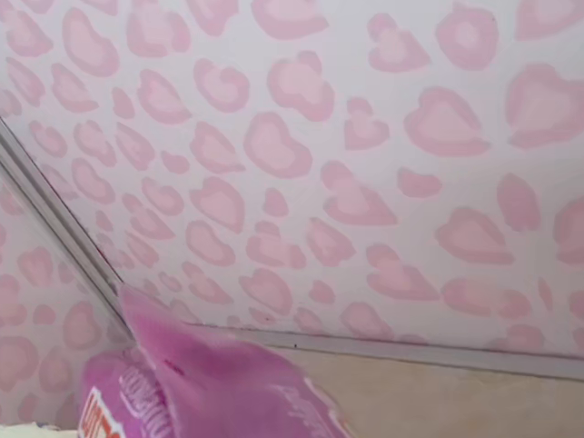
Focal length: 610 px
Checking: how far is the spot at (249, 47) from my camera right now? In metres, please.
Depth: 0.542 metres.
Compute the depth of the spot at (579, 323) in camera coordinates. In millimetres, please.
Looks like 587 millimetres.
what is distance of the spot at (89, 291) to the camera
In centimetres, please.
That's 90.2 centimetres.
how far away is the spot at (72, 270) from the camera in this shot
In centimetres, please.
That's 87.8 centimetres.
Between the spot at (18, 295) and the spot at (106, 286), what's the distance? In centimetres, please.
Roughly 14.0 centimetres.
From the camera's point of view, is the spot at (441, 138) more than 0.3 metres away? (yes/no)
yes
